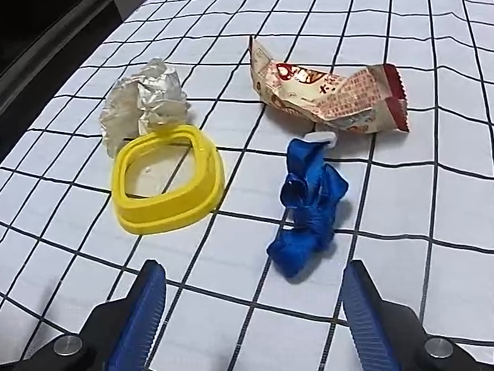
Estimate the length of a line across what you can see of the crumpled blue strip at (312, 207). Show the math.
True size ≈ 2.9 cm
Endpoints: (280, 201), (337, 212)
Apparent size = √((337 - 280)² + (212 - 201)²) = 58 px
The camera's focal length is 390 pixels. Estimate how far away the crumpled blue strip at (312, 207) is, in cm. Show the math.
Depth = focal length · true size / apparent size = 390 · 2.9 / 58 = 19.5 cm
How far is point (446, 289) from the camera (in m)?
0.157
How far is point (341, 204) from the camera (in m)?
0.200
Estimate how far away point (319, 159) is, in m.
0.193
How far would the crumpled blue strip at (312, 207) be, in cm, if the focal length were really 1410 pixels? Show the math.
Depth = focal length · true size / apparent size = 1410 · 2.9 / 58 = 70.5 cm
